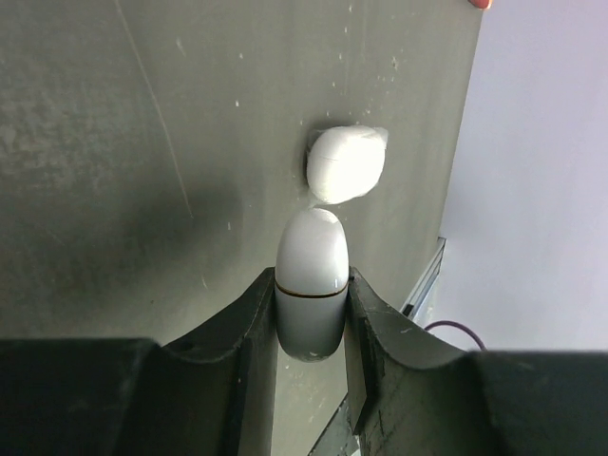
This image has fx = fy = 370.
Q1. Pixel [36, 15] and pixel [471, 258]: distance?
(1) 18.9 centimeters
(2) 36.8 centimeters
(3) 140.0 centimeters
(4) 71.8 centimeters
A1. 4

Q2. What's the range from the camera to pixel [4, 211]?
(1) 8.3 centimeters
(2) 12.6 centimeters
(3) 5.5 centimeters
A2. 1

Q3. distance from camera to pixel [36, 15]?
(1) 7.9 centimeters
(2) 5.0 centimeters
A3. 1

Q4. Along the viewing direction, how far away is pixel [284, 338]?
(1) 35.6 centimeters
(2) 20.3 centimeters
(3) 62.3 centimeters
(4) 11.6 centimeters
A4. 4

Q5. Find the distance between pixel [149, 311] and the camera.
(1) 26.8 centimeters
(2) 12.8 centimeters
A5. 2

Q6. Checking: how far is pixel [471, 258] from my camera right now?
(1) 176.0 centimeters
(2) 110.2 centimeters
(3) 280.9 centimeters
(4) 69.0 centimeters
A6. 4

